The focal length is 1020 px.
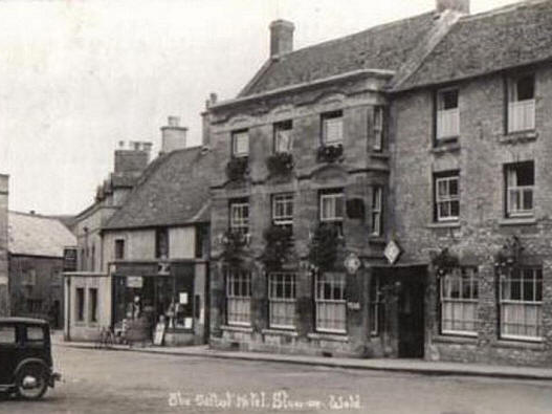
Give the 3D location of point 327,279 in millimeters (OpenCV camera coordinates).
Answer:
(1432, 2017, 28394)

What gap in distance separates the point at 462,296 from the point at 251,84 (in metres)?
12.2

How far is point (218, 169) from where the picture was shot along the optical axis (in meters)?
32.1

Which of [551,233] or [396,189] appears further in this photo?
[396,189]

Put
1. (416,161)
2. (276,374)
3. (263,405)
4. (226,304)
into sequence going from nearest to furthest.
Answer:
(263,405), (276,374), (416,161), (226,304)

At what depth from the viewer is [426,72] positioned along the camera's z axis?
86.9 feet

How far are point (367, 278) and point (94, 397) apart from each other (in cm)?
1077

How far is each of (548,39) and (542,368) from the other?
294 inches

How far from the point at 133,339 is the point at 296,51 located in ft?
36.2

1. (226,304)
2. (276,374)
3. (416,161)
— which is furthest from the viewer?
(226,304)

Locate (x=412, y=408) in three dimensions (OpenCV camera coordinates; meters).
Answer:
(2.17, 3.21, 16.25)

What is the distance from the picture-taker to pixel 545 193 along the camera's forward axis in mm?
23159

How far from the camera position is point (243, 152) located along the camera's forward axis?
102 feet

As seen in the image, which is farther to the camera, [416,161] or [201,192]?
[201,192]

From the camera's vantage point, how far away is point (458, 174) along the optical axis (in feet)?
83.8

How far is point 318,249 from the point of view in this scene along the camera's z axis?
91.5ft

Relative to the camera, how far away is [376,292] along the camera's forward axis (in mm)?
27231

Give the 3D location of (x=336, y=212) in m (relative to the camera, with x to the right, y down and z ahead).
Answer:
(1.67, 0.14, 27.95)

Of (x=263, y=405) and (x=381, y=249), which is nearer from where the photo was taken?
(x=263, y=405)

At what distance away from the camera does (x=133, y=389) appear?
19.2 m

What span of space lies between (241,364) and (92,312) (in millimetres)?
13447

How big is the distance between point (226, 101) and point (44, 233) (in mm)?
6909

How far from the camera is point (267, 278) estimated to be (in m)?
30.4
